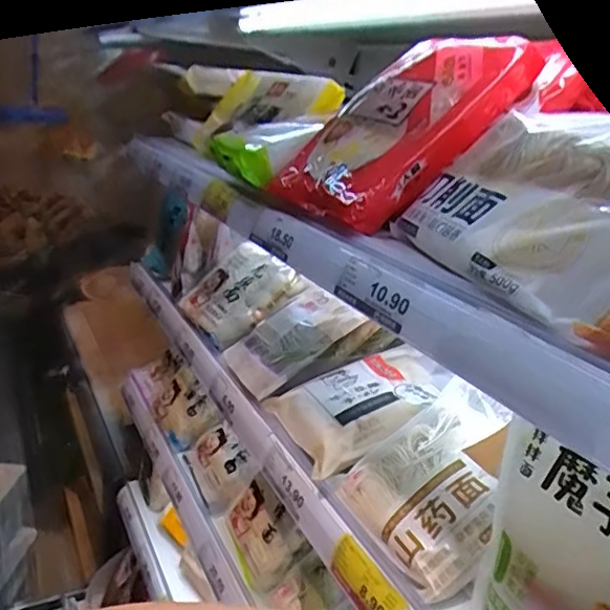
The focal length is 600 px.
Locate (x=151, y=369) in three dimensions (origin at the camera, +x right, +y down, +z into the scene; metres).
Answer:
(-0.305, 0.128, 1.191)

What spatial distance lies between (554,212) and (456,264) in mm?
68

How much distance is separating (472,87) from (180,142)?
611 millimetres

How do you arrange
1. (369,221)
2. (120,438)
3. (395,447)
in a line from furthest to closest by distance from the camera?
(120,438) > (395,447) > (369,221)

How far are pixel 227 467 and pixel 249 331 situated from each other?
0.24 metres

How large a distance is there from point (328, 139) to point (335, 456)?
0.994 feet

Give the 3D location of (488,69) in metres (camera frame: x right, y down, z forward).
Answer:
(0.156, -0.199, 0.508)

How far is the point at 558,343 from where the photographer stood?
32.2cm

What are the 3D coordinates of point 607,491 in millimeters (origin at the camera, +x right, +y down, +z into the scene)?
(177, 109, 350)

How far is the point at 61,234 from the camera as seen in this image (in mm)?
2075

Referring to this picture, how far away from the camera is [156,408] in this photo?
1.07m

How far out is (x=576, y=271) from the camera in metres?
0.34

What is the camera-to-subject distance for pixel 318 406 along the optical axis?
0.63 metres

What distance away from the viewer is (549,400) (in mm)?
308

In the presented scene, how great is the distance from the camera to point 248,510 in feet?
2.69

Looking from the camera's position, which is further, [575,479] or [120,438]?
[120,438]

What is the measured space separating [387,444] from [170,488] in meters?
0.51

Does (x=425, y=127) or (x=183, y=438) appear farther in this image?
(x=183, y=438)

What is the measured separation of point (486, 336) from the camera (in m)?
0.34

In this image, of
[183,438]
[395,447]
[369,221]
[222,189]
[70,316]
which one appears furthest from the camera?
[70,316]

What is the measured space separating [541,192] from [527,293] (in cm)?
8.4

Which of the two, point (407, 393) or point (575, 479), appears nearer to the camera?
point (575, 479)

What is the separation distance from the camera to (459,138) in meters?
0.52
